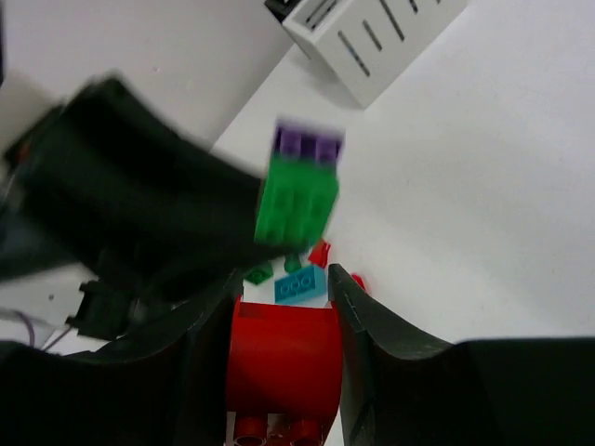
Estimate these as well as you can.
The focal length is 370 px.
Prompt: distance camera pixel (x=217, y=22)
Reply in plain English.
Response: Around 68.2 cm.

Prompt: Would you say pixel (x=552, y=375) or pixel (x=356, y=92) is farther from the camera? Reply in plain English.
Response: It's pixel (x=356, y=92).

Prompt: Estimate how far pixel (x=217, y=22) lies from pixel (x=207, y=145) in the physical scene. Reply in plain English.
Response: approx 24.1 cm

